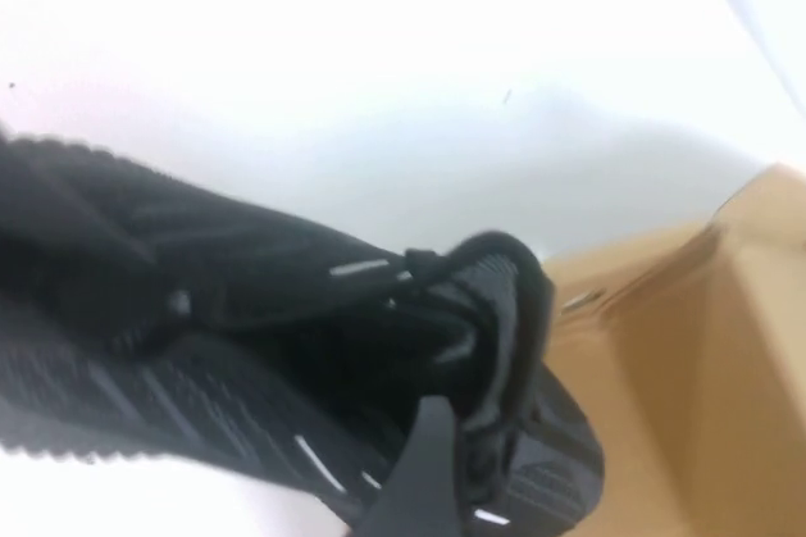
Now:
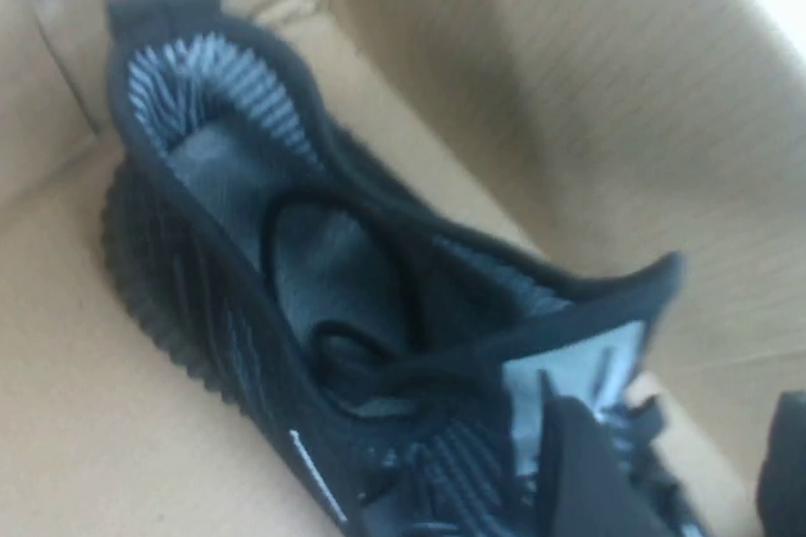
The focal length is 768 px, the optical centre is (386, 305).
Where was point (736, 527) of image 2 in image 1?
out of view
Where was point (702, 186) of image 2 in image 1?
out of view
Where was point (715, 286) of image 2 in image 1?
out of view
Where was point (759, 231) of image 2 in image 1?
out of view
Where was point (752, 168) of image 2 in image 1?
out of view
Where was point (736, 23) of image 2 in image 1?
out of view
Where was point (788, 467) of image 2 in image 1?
on the gripper
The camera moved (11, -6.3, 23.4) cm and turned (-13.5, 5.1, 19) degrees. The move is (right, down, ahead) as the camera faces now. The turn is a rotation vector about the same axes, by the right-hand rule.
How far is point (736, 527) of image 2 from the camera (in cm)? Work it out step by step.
In image 1: out of view, so can't triangulate
Depth by eye ≈ 24.9 cm
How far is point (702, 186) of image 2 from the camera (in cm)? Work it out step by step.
In image 1: out of view, so can't triangulate
Depth by eye ≈ 17.3 cm
